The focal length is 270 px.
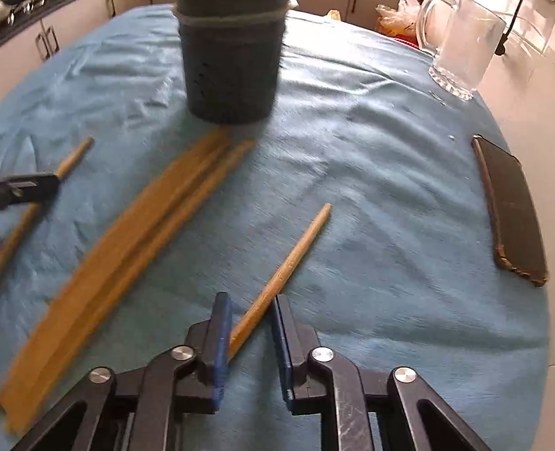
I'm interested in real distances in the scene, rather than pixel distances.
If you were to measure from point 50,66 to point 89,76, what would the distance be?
5.80 inches

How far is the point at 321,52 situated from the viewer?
11.30 inches

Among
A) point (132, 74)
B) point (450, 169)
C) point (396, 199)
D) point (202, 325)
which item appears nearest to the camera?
point (202, 325)

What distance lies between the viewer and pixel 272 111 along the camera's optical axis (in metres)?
0.208

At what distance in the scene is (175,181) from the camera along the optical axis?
0.157 m

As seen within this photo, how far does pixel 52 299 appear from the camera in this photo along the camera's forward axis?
0.110m

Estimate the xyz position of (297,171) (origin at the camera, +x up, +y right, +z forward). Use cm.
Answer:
(3.5, 1.3, 17.6)

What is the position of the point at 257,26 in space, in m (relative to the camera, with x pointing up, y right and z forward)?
(0.118, -0.008, 0.129)

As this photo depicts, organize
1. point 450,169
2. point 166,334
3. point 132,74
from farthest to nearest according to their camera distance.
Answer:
point 132,74 > point 450,169 > point 166,334

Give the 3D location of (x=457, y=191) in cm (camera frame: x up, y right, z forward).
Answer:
(2.9, 15.2, 19.1)

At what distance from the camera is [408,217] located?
0.553 ft

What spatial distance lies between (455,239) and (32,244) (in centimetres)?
29.3

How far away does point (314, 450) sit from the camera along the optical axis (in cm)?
9.3

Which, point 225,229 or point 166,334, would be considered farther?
point 225,229

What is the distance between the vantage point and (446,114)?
25.5cm

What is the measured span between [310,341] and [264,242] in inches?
2.72

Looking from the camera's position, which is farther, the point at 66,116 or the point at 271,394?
the point at 66,116

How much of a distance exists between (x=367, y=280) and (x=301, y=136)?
0.375 feet

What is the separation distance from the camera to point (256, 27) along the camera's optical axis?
0.130 metres

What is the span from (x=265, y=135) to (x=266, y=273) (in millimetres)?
105

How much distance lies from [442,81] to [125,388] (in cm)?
46.0

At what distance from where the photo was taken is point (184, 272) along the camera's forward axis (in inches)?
5.23
